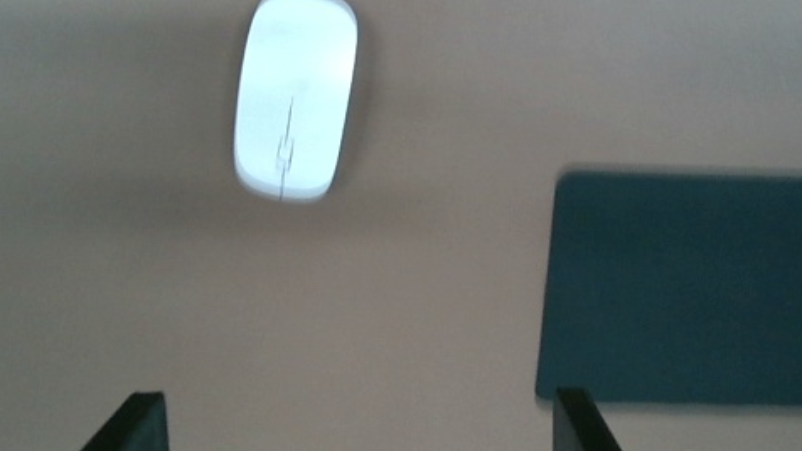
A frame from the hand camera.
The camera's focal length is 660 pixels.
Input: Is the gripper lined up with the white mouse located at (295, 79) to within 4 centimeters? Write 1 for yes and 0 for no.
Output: 0
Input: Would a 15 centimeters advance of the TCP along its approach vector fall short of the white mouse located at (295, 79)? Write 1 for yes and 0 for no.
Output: 1
